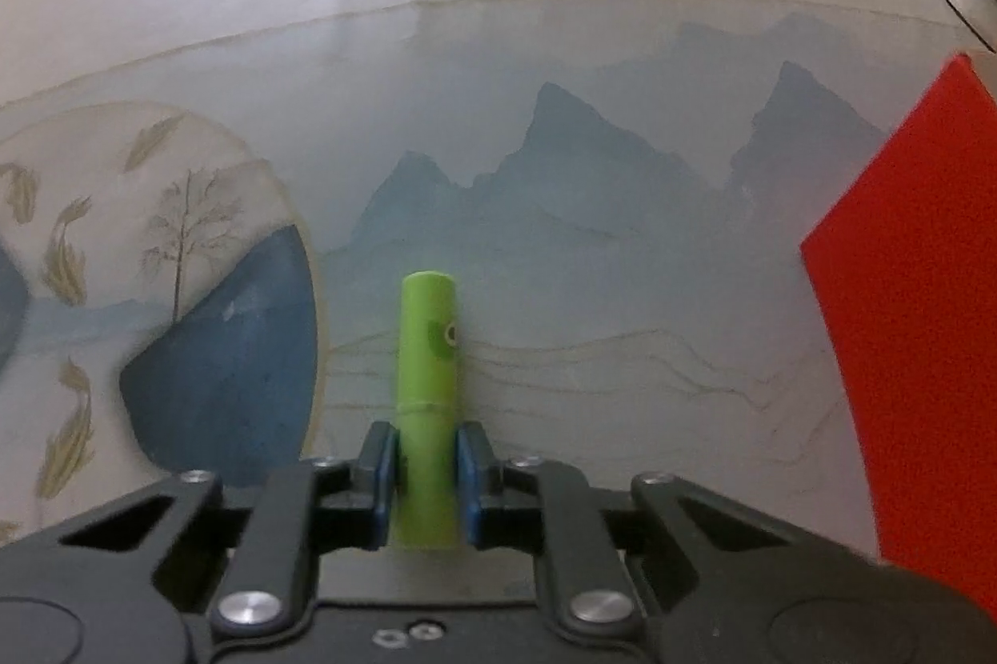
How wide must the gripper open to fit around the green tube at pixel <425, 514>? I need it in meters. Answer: 0.015
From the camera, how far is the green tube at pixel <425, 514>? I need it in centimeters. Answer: 13.2
